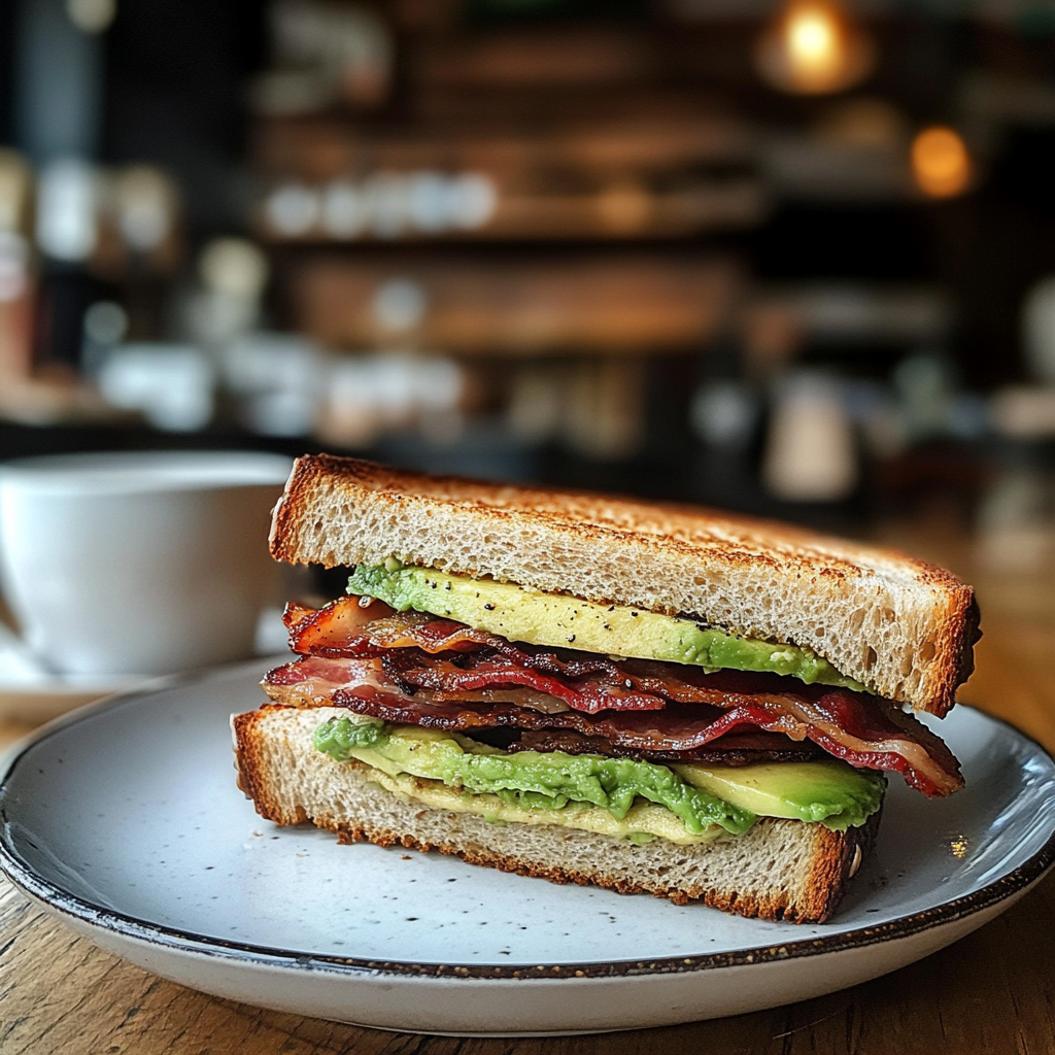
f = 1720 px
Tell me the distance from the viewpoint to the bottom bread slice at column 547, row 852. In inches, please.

12.1

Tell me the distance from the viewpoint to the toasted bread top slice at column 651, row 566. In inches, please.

12.1

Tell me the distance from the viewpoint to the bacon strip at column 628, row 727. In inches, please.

12.2

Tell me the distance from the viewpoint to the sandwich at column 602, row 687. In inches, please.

12.3

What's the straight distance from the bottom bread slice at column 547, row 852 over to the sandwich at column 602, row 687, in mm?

31

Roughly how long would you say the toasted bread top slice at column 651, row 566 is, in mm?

128

